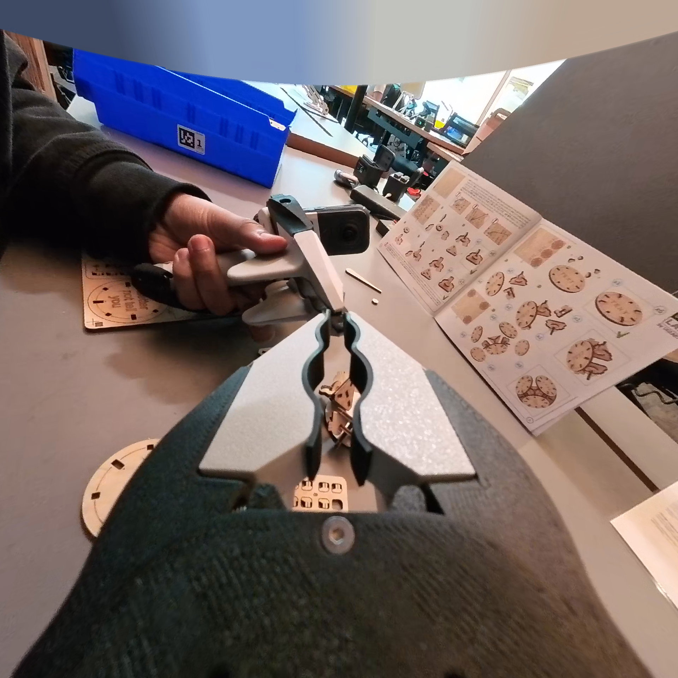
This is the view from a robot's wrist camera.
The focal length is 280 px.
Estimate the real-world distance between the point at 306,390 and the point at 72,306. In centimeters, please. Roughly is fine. The segment joining the point at 306,390 and the point at 72,306 has a length of 23 centimeters.
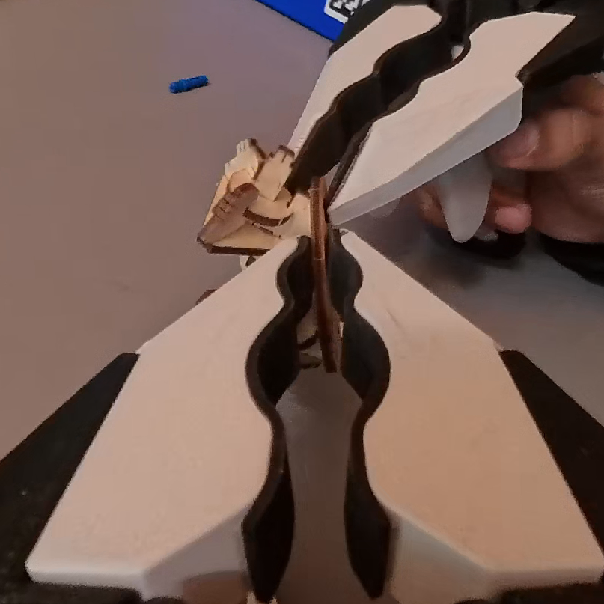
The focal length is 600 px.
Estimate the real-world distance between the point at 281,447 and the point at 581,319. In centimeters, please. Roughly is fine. The segment joining the point at 281,447 and the point at 581,319 has a length of 25 centimeters.
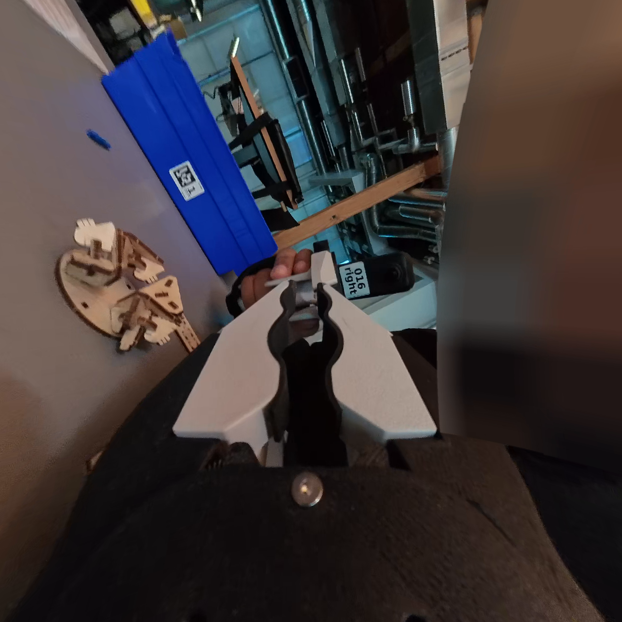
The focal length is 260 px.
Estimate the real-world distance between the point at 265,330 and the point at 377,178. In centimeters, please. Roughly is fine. The segment joining the point at 265,330 and the point at 377,178 has a length of 442 centimeters.
